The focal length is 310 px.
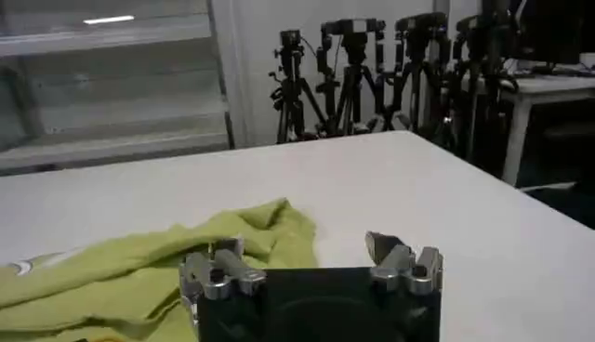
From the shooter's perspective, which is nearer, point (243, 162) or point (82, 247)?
point (82, 247)

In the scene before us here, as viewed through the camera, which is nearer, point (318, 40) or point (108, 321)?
point (108, 321)

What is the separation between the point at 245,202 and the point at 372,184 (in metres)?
0.20

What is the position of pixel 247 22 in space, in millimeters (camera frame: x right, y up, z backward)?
(-262, 754, -1502)

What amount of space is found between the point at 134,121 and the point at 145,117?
0.179 feet

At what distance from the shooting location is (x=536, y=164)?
4.560 ft

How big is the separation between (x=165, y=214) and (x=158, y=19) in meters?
1.24

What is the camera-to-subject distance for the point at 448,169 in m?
0.51

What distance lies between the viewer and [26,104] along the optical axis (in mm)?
1338

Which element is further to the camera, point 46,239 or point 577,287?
point 46,239

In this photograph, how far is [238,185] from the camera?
53.0cm

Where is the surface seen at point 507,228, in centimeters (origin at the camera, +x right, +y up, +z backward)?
(23.3, -5.8, -34.6)

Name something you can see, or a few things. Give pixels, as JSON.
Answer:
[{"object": "cloth", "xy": [250, 237]}]

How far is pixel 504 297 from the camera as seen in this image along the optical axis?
0.839 ft

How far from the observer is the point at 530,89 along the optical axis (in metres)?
1.19

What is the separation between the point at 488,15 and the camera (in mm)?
1181

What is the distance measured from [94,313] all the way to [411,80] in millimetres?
1480

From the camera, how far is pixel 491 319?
0.24 m
